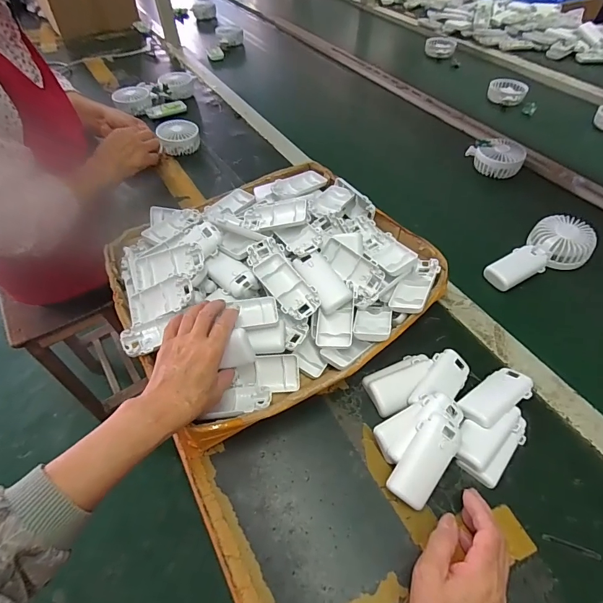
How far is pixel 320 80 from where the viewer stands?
5.028 feet

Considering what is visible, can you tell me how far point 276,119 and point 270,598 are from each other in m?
1.60

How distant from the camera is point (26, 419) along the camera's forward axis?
115.9 centimetres

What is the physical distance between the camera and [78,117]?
2.540 feet

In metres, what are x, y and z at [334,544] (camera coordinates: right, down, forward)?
(0.032, 0.240, 0.378)

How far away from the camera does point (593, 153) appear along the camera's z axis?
85.2cm

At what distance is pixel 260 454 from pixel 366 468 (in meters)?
0.12

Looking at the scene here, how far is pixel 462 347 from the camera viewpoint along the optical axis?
0.51m

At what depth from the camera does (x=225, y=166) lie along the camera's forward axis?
80.7cm

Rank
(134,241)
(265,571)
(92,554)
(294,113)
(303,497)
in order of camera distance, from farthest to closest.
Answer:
(294,113) → (92,554) → (134,241) → (303,497) → (265,571)

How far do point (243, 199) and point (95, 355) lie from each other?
871 mm

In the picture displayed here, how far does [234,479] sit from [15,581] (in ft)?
0.64

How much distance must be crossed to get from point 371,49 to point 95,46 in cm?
101.2

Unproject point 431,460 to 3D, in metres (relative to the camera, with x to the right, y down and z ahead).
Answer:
(0.133, 0.162, 0.390)

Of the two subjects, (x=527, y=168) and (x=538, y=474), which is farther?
(x=527, y=168)

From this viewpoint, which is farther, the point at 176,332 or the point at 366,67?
the point at 366,67

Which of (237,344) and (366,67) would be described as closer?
(237,344)

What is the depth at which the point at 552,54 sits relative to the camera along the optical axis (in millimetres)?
1076

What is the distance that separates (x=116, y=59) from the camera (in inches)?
46.31

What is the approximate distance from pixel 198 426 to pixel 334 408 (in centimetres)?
16.2

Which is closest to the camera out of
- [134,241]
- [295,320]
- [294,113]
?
[295,320]

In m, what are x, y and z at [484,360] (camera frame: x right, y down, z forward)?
(0.237, 0.076, 0.497)

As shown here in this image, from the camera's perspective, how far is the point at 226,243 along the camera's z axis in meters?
0.55
